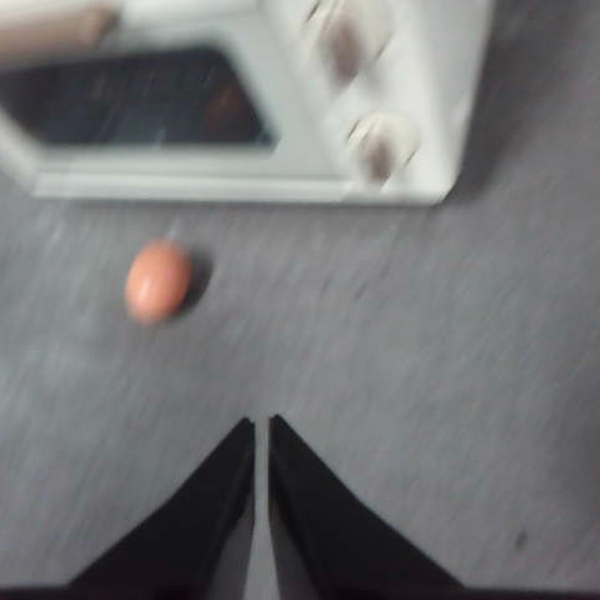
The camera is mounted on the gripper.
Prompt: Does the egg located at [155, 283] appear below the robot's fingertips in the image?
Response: No.

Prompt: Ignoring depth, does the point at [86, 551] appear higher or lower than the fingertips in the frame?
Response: The point at [86, 551] is lower in the frame.

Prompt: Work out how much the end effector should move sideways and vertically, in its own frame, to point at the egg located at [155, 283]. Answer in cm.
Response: It's 7.1 cm left and 5.8 cm down.

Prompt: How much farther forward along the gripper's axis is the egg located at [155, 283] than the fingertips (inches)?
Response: 10.2 in in the pointing direction.

